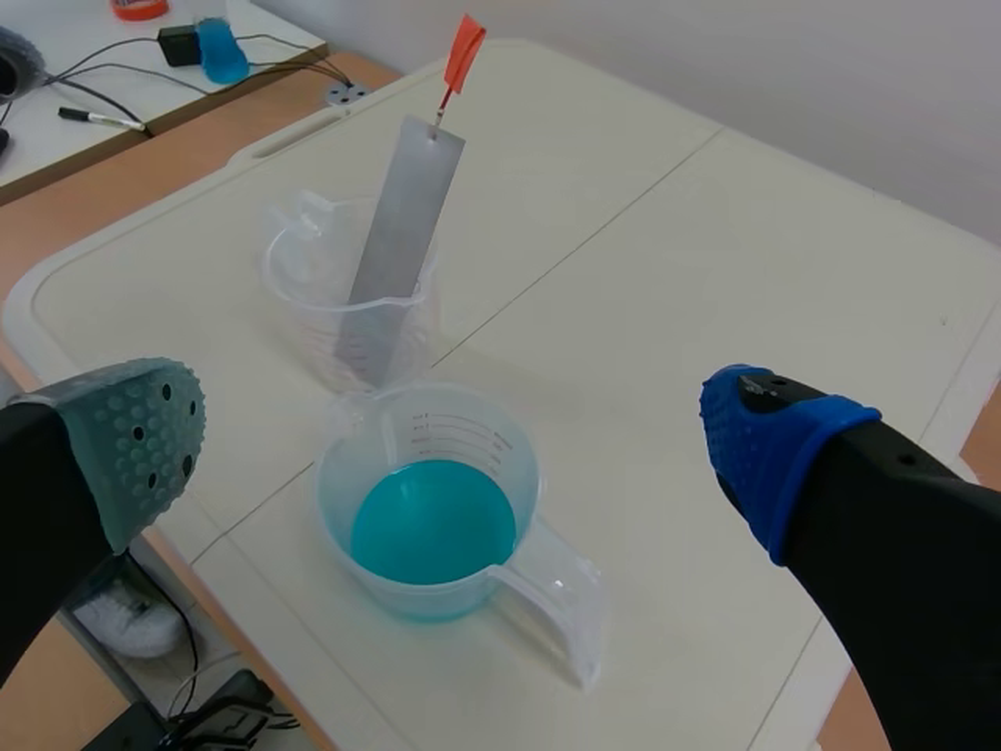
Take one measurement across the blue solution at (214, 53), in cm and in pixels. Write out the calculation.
Real size ≈ 6.2 cm
Edges: (202, 60), (237, 42)
Size in pixels = √((237 − 202)² + (60 − 42)²) = 39 px
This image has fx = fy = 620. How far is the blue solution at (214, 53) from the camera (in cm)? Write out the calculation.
Depth = focal length × real size / size in pixels = 620 × 6.2 / 39 = 98.6 cm
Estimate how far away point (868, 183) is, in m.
0.620
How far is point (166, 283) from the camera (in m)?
0.419
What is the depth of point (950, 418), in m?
0.371
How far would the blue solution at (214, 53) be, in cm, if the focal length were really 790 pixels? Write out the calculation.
Depth = focal length × real size / size in pixels = 790 × 6.2 / 39 = 125.6 cm
